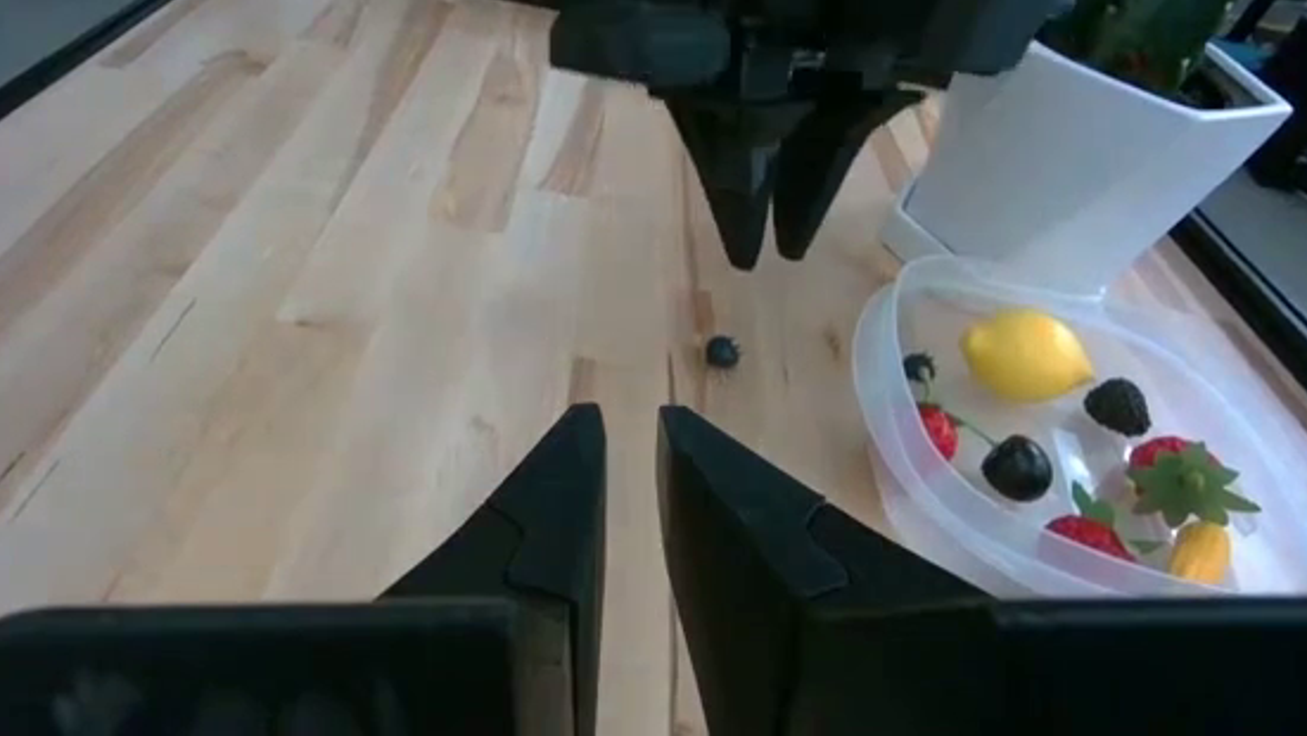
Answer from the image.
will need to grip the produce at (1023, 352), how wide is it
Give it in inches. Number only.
1.8

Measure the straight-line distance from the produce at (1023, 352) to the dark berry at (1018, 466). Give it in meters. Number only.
0.065

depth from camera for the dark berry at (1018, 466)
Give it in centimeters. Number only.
31.2

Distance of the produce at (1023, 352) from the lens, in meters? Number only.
0.353

